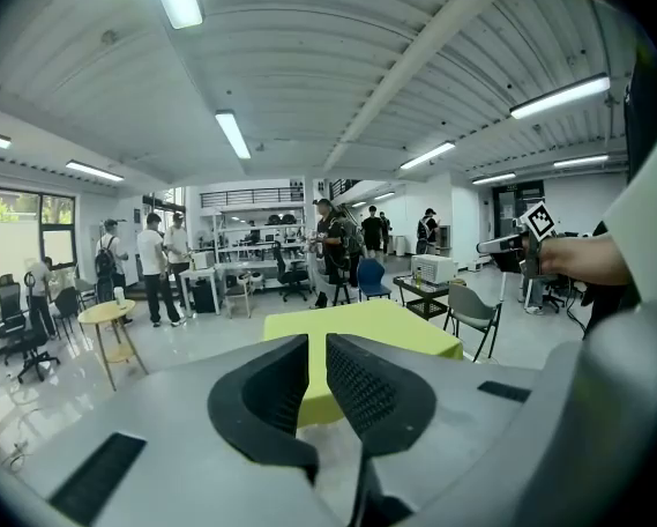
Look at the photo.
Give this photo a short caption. Gripper facing a cloth-covered table in a busy room
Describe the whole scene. The view looks out over a grey gripper with two black textured fingers toward a table covered in a yellow-green cloth. Behind it is a bright room with a white ribbed ceiling, strip lights, chairs, shelves and several people standing. On the right, an arm reaches in near a device with a black and white square marker.
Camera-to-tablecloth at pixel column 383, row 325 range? 1.00 metres
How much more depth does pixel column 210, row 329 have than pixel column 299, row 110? 0.39 metres
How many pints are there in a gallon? 8 pints
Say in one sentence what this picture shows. A wide-angle view past a gripper's black fingers shows a table with a yellow-green cloth in a bright workshop-like room where several people are standing around.
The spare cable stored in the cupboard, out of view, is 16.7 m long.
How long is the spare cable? 16.7 m
